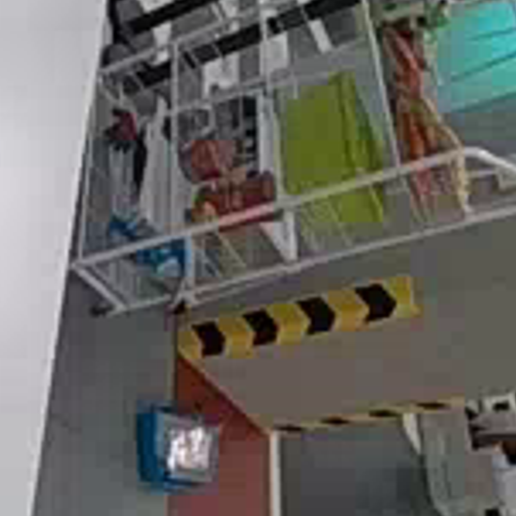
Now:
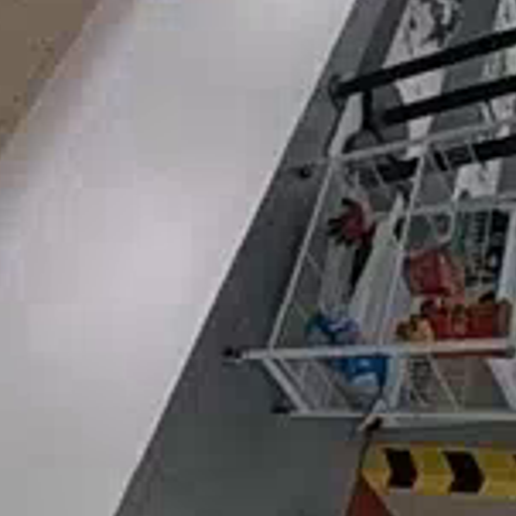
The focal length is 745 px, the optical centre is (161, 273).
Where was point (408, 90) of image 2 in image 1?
[146, 0]
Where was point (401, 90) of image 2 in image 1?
[141, 1]
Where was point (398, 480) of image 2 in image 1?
[209, 349]
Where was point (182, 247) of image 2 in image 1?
[47, 149]
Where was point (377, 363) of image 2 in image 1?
[176, 248]
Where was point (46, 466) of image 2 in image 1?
[3, 319]
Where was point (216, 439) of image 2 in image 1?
hidden
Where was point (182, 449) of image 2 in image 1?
hidden
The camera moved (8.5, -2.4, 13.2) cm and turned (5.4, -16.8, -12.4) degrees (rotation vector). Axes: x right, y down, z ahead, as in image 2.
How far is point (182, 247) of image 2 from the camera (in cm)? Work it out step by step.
In image 1: (47, 149)
Lens distortion: small
With the camera's turn undone = (47, 149) rotated by (-5.4, 16.8, 12.4) degrees = (287, 222)
Parallax in x = 287 − 182 = 105 px
Pixels from centre = 287 − 161 = 126 px
Depth = (focal length × move right − pixels from centre × move ahead) / parallax = (745 × 8.5 − 126 × 13.2) / 105 = (6332.5 − 1663.2) / 105 = 4669.3 / 105 = 44.5 cm
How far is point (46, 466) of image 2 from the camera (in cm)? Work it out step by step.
In image 1: (3, 319)
Lens distortion: small
With the camera's turn undone = (3, 319) rotated by (-5.4, 16.8, 12.4) degrees = (208, 377)
Parallax in x = 208 − 46 = 162 px
Pixels from centre = 208 − 161 = 47 px
Depth = (focal length × move right − pixels from centre × move ahead) / parallax = (745 × 8.5 − 47 × 13.2) / 162 = (6332.5 − 620.4) / 162 = 5712.1 / 162 = 35.3 cm
